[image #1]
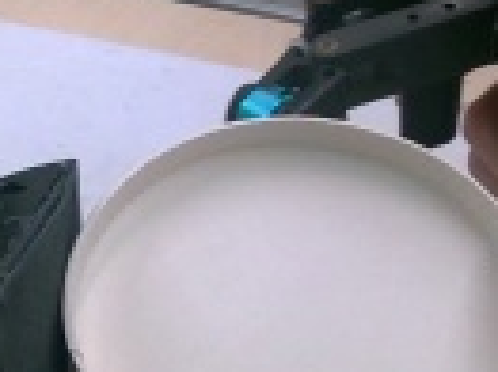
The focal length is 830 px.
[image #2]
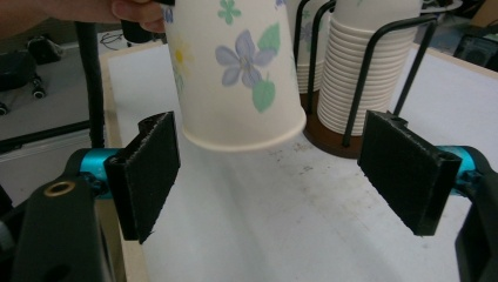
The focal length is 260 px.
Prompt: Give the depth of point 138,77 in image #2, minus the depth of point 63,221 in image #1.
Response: 319 millimeters

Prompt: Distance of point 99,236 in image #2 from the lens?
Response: 53 millimeters

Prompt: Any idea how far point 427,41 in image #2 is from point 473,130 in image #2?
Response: 139 millimeters

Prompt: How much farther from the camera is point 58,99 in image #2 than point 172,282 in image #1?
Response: 1471 millimeters

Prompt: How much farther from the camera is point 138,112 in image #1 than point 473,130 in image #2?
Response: 178 millimeters

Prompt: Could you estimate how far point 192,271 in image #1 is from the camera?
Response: 93 millimeters

